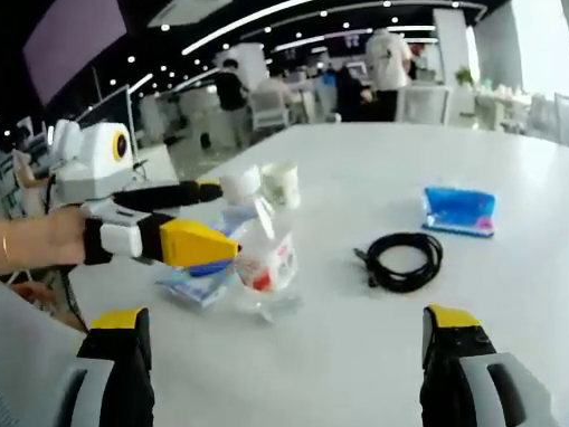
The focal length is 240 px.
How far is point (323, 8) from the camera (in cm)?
363.5
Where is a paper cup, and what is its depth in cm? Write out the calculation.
Location: (281, 178)
Edges: (266, 187), (298, 184)
Span in pixels = √((298 − 266)² + (187 − 184)²) = 32 px
Physical span ≈ 6.0 cm
Depth = focal length × physical span / span in pixels = 240 × 6.0 / 32 = 45.0 cm
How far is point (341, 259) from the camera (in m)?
0.309
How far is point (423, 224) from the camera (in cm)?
32.1
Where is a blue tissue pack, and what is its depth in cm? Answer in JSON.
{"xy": [456, 211], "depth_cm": 30.6}
